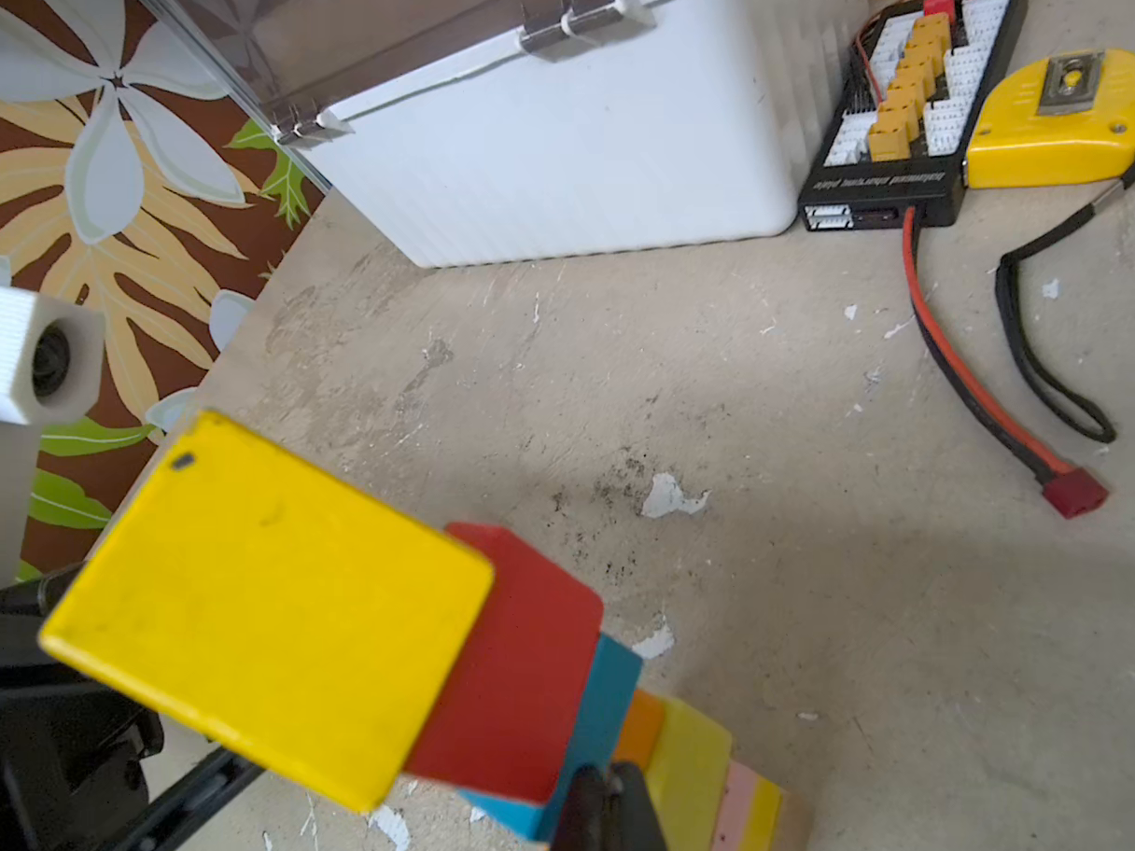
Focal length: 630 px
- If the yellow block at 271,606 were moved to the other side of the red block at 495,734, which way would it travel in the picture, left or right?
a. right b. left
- a
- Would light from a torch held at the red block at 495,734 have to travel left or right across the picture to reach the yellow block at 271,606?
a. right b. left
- b
